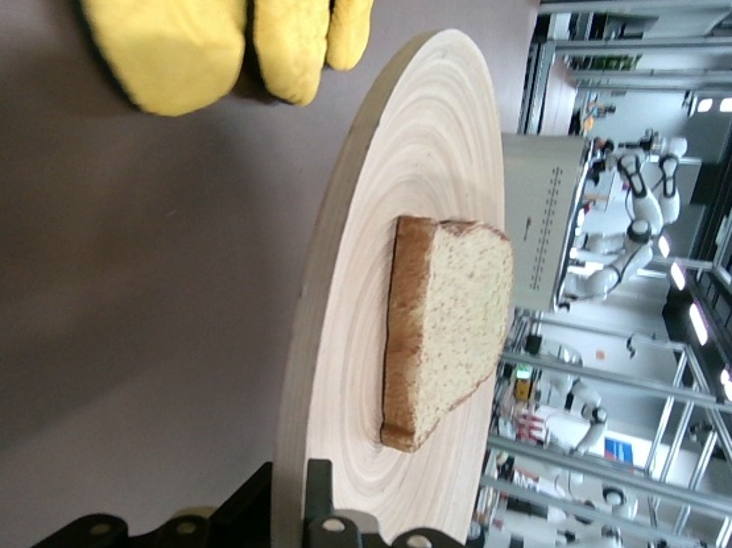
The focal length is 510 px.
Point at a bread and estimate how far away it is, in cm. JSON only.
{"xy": [455, 316], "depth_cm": 24.1}
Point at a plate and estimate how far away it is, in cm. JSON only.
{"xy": [424, 206], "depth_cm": 23.0}
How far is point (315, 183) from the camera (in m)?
0.37
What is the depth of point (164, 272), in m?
0.25
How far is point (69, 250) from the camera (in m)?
0.20
